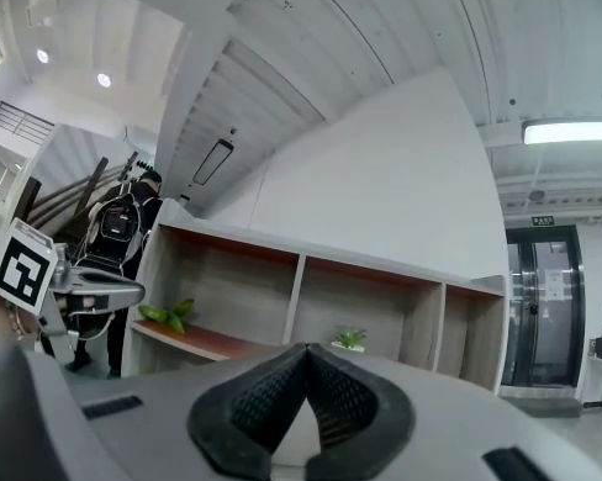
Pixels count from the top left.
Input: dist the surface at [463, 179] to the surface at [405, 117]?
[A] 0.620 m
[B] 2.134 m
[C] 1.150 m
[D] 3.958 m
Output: [A]
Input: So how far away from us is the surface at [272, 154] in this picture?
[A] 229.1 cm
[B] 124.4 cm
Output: [A]
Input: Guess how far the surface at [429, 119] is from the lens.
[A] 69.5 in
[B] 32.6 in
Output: [B]
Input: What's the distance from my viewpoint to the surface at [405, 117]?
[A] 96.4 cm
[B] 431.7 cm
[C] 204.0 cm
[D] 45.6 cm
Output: [A]
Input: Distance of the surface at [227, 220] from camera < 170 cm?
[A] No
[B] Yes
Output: [A]
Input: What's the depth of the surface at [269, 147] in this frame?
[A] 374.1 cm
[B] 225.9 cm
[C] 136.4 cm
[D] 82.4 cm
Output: [B]
